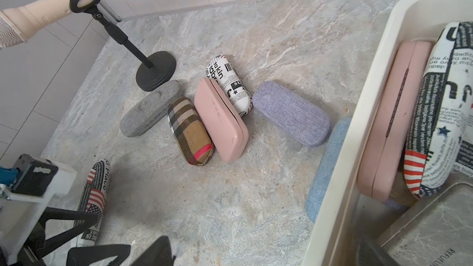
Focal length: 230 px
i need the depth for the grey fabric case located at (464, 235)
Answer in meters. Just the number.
0.190

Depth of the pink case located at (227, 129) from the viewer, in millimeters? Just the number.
388

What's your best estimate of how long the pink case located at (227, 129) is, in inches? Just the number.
6.5

